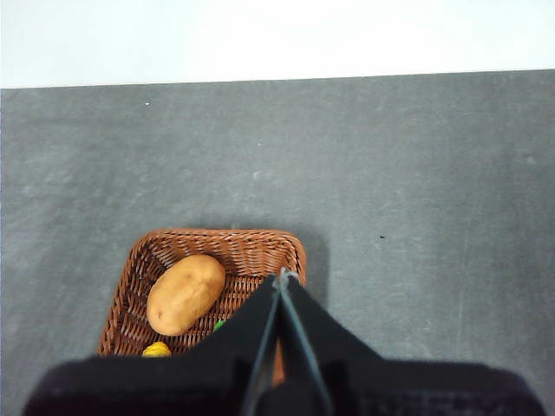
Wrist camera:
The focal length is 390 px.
Width across the potato, please. Measure in metres. Approximately 0.061 metres.
Tell me the actual length of the potato. Measure in metres. Approximately 0.092 metres.
Looking at this photo, what's the depth of the potato, in metres? Approximately 0.388 metres.
What is the depth value of the basket, in metres? Approximately 0.423 metres.
